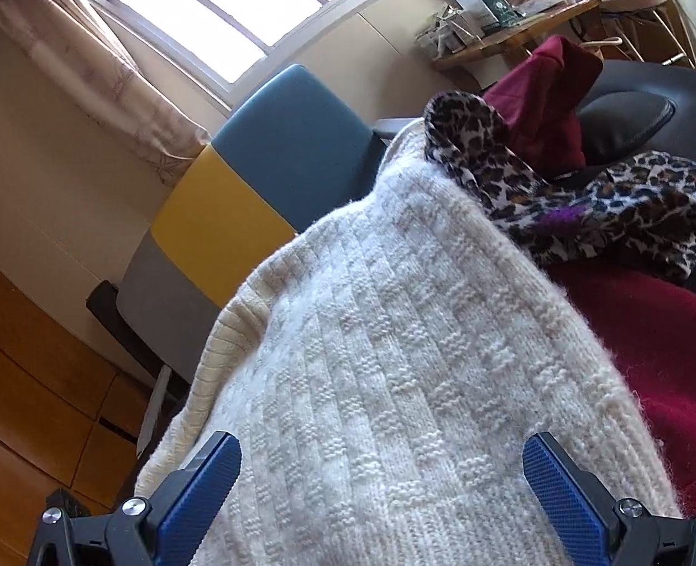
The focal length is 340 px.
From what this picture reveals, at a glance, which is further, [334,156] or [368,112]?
[368,112]

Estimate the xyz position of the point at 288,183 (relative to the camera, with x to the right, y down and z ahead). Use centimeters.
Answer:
(-19.2, -32.0, 105.7)

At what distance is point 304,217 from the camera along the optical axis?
109.2 cm

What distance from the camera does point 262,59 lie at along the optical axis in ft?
3.82

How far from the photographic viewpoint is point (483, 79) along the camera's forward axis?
113.0 cm

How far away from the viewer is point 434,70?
3.945 feet

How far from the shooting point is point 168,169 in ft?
3.78

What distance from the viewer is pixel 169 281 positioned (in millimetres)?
1156

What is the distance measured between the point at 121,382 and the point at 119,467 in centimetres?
49.8

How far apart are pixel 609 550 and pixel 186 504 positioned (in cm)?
10.7

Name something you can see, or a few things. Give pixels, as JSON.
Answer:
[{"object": "leopard-print garment", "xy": [603, 205]}]

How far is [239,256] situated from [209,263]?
118 millimetres

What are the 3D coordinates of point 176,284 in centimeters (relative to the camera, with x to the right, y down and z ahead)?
(-63.0, -1.3, 115.6)

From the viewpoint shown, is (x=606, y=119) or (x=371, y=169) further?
(x=371, y=169)

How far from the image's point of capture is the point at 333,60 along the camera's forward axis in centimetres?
116.8

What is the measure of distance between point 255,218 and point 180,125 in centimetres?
46.5

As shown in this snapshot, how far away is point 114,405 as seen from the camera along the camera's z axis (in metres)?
1.37

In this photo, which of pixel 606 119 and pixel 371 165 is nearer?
pixel 606 119
